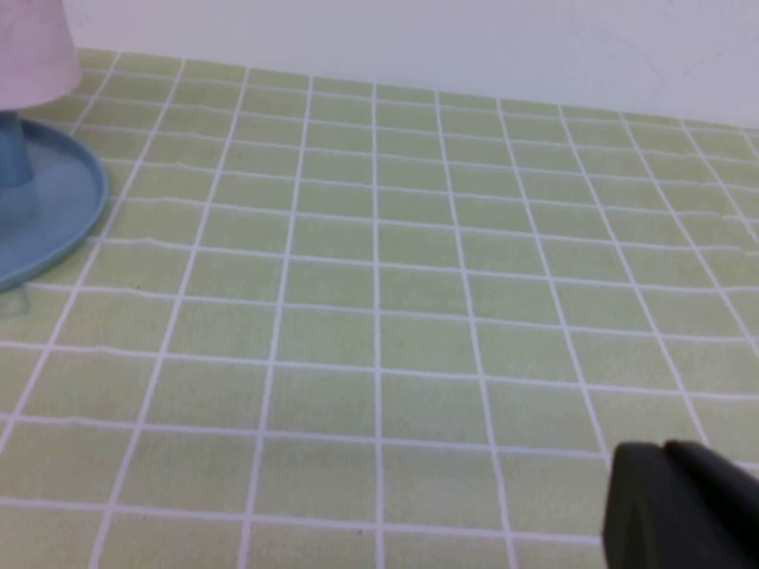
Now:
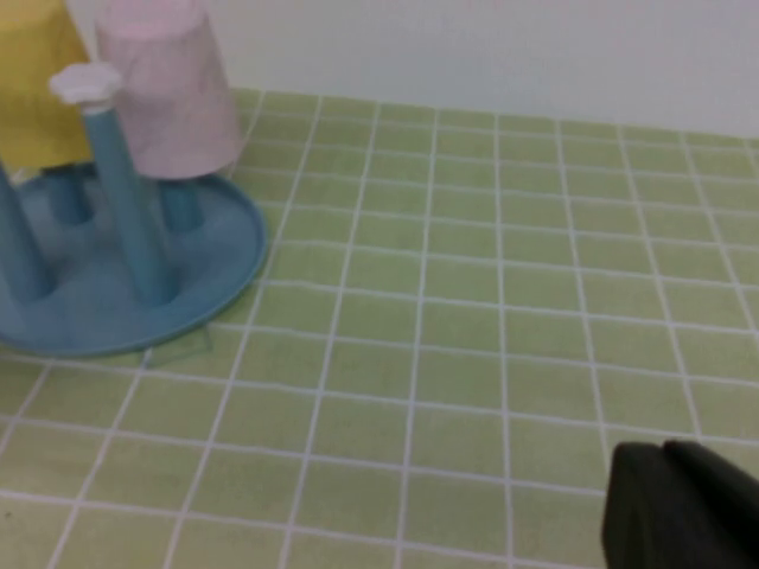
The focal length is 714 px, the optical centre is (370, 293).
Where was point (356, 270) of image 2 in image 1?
[213, 229]
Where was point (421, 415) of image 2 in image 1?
[282, 375]
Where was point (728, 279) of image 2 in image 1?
[611, 237]
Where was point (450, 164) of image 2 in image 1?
[324, 128]
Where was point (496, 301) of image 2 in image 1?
[370, 260]
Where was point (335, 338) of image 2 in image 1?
[183, 298]
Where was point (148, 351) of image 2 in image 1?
out of view
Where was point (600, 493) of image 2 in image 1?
[483, 447]
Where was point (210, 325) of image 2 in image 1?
[29, 285]
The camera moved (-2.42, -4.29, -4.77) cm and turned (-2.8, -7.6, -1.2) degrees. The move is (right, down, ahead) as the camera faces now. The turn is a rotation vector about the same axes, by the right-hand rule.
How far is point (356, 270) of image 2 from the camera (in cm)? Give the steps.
In image 1: (213, 229)
Lens distortion: small
With the camera's turn undone = (213, 229) rotated by (2.8, 7.6, 1.2) degrees = (311, 193)
Shift in y = 193 - 270 = -77 px
Pixels from centre = 193 - 293 = -100 px
Depth = (focal length * move down - pixels from centre * move ahead) / shift = (714 * (-4.29) - (-100) * (-4.77)) / (-77) = (-3063.06 - 477) / (-77) = -3540.06 / (-77) = 46.0 cm
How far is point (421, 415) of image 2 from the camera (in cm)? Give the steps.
In image 1: (282, 375)
Lens distortion: small
With the camera's turn undone = (282, 375) rotated by (2.8, 7.6, 1.2) degrees = (376, 338)
Shift in y = 338 - 415 = -77 px
Pixels from centre = 338 - 293 = 45 px
Depth = (focal length * move down - pixels from centre * move ahead) / shift = (714 * (-4.29) - 45 * (-4.77)) / (-77) = (-3063.06 - (-214.65)) / (-77) = -2848.41 / (-77) = 37.0 cm
